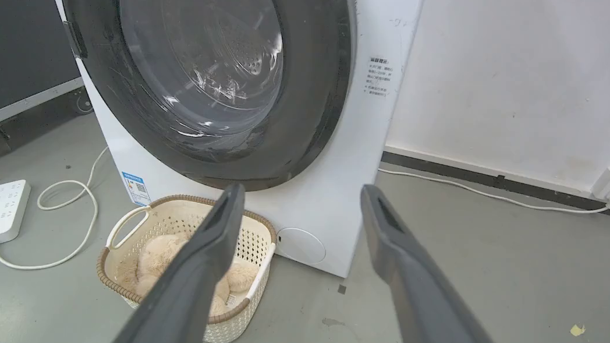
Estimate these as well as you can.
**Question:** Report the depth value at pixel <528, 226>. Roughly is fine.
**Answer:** The estimated depth of pixel <528, 226> from the camera is 840 millimeters.

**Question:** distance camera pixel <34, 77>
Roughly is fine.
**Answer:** From the viewpoint of this photo, pixel <34, 77> is 974 millimeters away.

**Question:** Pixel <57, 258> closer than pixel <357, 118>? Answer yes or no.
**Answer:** no

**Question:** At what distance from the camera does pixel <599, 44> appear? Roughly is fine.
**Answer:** In camera coordinates, pixel <599, 44> has a depth of 684 millimeters.

